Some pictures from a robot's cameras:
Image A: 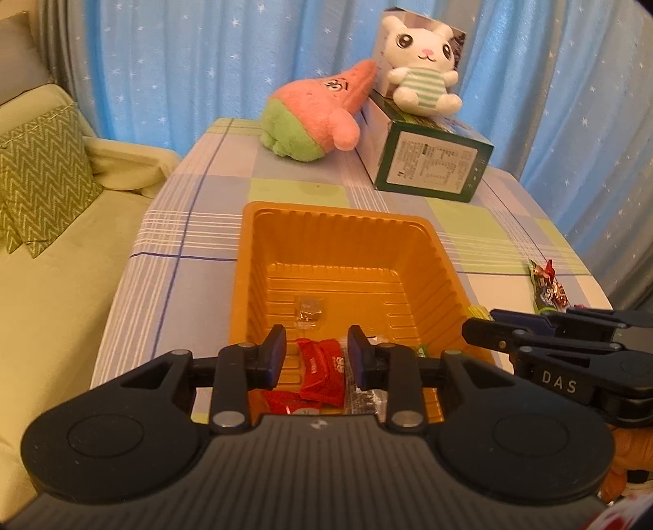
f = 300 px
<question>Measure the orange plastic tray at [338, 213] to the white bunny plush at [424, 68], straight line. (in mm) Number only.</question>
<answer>295</answer>
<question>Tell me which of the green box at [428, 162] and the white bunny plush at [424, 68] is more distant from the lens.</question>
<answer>green box</answer>
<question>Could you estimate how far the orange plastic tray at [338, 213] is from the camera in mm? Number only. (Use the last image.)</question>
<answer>323</answer>
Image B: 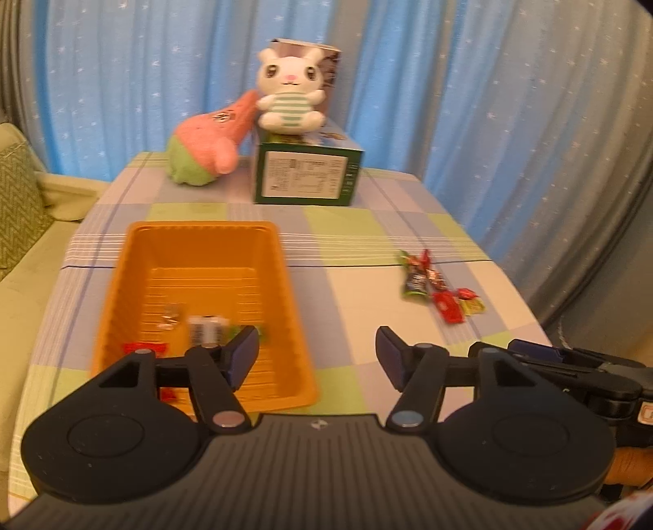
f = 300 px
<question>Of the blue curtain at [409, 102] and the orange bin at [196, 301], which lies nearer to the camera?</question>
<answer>orange bin</answer>
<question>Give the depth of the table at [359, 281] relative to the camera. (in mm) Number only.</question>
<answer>471</answer>
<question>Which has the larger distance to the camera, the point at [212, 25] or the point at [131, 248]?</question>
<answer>point at [212, 25]</answer>
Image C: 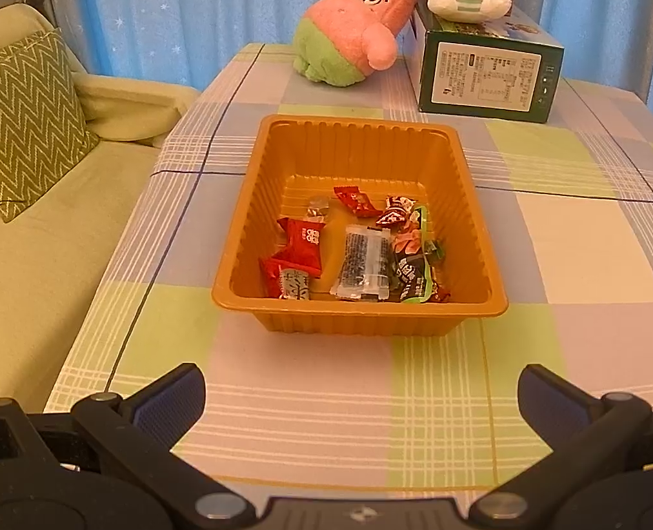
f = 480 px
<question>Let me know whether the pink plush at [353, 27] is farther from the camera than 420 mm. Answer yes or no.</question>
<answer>yes</answer>
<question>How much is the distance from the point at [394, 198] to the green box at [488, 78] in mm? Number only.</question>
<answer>270</answer>
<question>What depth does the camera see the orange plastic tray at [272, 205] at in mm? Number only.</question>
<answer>473</answer>
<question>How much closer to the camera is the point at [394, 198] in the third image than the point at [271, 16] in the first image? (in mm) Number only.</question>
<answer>82</answer>
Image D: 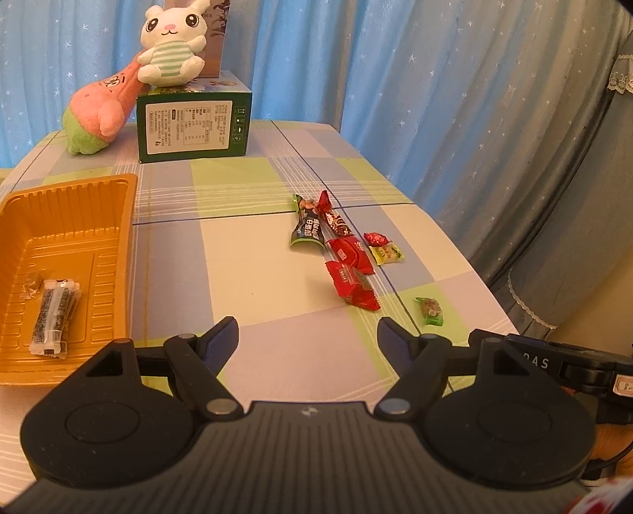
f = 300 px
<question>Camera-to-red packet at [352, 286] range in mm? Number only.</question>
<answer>299</answer>
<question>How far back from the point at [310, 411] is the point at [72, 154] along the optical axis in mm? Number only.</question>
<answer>373</answer>
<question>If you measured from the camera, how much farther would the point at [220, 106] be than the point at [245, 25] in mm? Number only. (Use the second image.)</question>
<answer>179</answer>
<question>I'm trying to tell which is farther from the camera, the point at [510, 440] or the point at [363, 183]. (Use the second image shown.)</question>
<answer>point at [363, 183]</answer>
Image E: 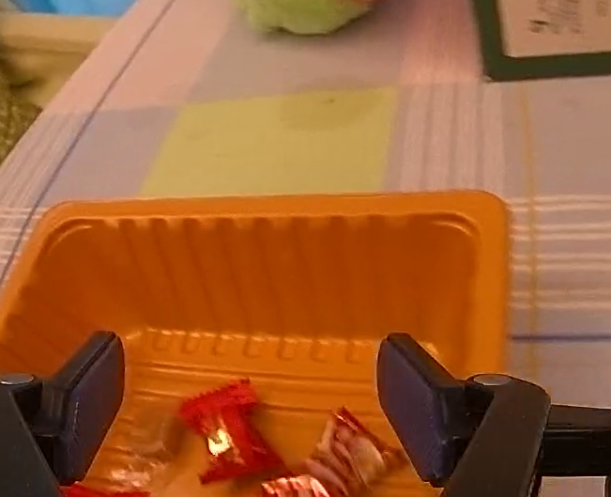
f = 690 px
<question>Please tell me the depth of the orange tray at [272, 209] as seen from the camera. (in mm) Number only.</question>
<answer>286</answer>
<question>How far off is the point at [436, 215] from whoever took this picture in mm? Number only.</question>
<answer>265</answer>
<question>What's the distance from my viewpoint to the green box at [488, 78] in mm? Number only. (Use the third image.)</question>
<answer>618</answer>
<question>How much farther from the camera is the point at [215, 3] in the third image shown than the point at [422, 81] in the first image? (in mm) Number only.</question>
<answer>661</answer>
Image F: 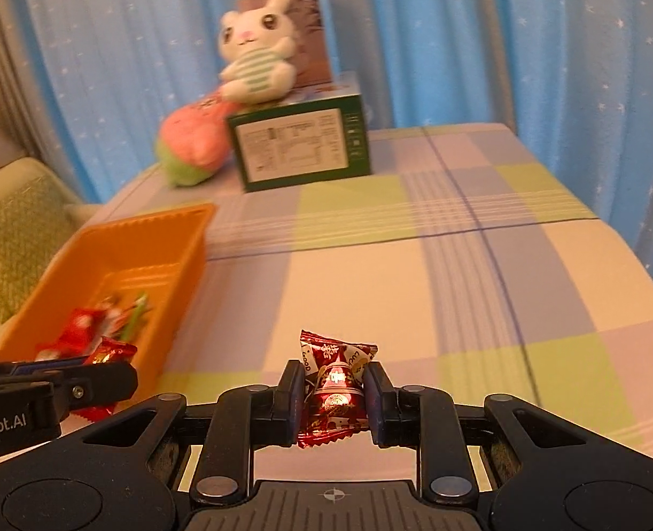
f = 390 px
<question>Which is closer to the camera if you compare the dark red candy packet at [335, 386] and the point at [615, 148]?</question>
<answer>dark red candy packet at [335, 386]</answer>
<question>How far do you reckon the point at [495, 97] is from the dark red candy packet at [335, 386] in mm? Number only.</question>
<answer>776</answer>
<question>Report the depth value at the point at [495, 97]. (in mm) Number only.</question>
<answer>713</answer>
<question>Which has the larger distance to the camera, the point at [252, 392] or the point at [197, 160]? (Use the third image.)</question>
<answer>point at [197, 160]</answer>
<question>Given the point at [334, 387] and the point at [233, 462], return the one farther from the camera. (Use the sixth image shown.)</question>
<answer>point at [334, 387]</answer>
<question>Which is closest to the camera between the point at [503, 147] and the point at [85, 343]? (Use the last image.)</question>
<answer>point at [85, 343]</answer>
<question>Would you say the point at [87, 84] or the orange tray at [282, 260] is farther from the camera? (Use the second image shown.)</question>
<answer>point at [87, 84]</answer>
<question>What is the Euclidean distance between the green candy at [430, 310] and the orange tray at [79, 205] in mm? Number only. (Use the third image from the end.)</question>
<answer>464</answer>
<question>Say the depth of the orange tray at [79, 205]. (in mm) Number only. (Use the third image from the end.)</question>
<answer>294</answer>
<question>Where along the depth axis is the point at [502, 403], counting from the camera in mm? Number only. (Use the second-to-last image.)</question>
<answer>92</answer>
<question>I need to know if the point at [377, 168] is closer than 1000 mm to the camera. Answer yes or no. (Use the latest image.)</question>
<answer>yes</answer>
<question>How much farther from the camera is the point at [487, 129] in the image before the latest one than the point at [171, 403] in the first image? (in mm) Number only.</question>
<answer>314</answer>
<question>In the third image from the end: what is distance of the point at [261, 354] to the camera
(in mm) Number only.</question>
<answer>264</answer>
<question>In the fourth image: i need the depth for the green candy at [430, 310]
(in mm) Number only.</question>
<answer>331</answer>
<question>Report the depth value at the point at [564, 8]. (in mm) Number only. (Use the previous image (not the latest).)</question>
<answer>353</answer>
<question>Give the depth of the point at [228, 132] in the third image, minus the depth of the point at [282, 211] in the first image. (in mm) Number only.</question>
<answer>299</answer>
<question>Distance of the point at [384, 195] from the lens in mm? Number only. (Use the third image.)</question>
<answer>524</answer>
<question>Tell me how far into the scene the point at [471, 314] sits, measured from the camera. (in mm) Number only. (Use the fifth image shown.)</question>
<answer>239</answer>
